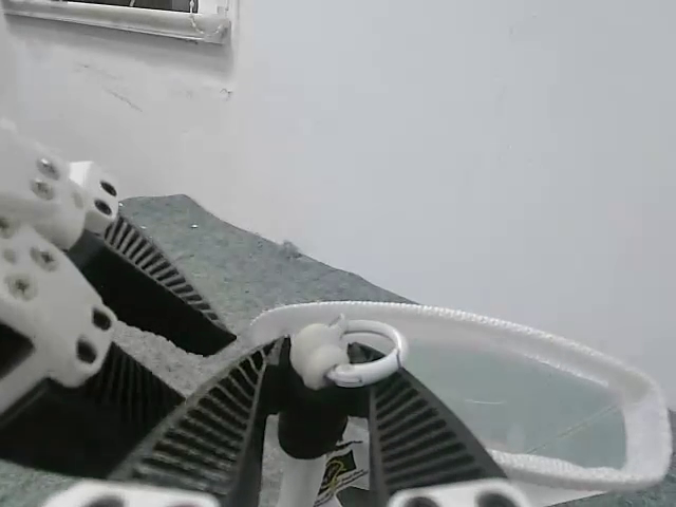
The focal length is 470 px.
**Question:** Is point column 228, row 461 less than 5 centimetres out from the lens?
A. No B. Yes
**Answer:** A.

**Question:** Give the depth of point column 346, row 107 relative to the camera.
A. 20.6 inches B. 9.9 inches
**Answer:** A.

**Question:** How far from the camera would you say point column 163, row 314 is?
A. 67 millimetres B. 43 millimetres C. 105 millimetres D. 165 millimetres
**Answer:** D.

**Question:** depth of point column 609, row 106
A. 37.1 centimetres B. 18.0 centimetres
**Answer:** A.

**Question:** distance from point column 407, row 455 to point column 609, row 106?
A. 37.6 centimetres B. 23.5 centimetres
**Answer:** A.

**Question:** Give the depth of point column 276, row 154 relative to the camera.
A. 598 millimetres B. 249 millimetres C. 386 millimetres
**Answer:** A.

